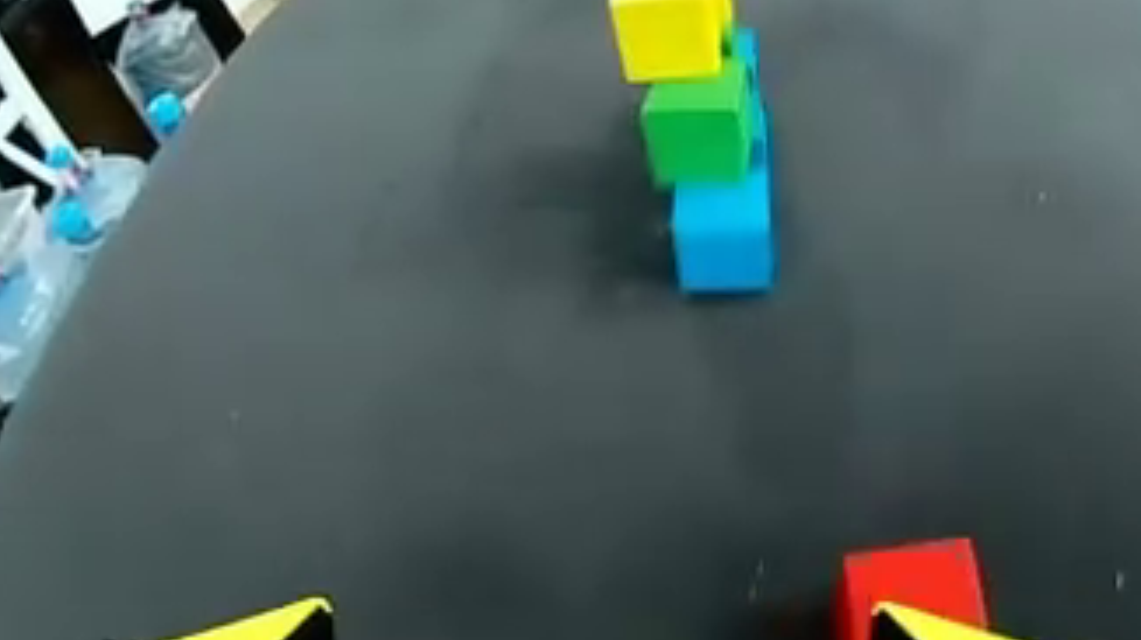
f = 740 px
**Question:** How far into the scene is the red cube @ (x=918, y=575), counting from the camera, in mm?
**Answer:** 148

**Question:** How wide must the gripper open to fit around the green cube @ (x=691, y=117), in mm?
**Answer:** 33

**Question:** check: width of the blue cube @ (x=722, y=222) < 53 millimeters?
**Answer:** Yes.

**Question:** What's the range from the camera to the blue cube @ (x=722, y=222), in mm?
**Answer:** 220

